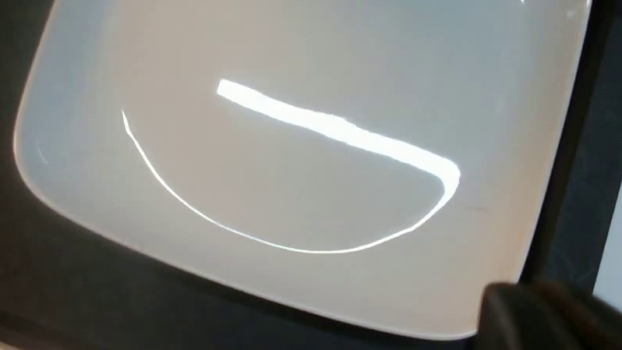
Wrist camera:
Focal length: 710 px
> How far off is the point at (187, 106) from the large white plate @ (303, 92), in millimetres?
Estimated: 57 millimetres.
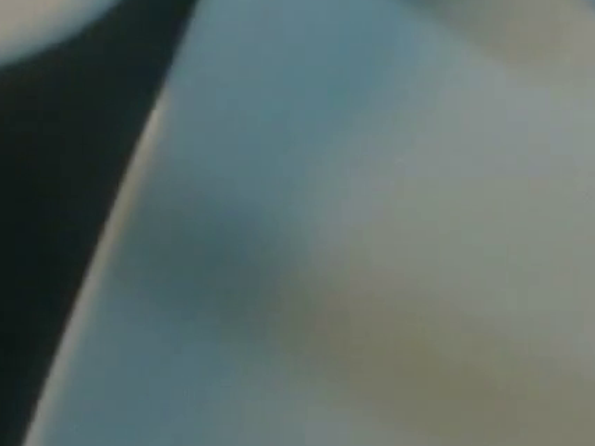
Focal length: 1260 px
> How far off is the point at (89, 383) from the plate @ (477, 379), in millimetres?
Estimated: 53 millimetres.
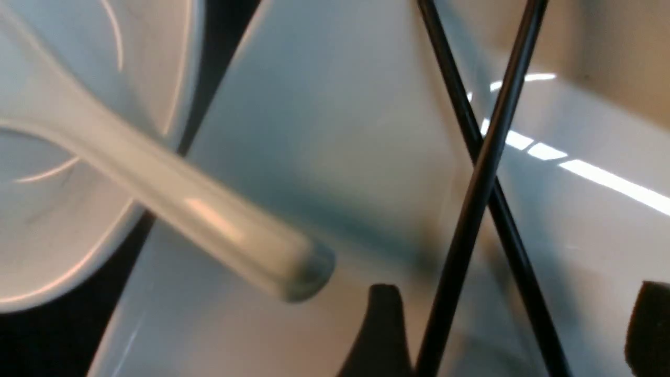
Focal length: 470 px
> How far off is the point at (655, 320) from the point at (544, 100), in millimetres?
Estimated: 68 millimetres.
